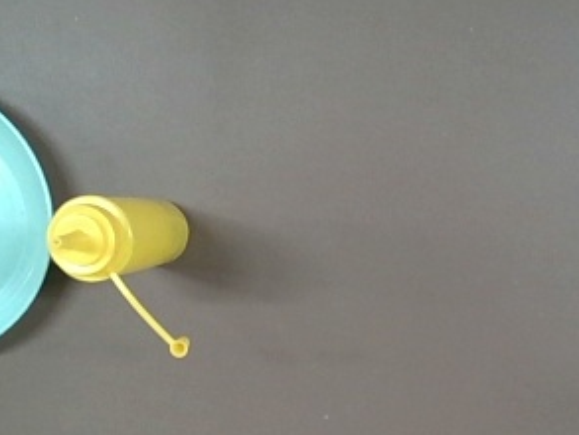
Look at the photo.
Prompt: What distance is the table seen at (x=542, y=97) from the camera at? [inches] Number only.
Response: 21.2

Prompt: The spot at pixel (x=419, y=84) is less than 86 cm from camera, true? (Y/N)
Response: Y

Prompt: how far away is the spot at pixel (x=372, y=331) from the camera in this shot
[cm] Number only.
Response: 55.4

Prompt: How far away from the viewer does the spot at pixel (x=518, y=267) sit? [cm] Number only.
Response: 54.2

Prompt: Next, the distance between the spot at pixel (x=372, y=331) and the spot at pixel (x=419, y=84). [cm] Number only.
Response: 17.9

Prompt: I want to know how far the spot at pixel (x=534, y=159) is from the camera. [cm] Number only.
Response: 53.9

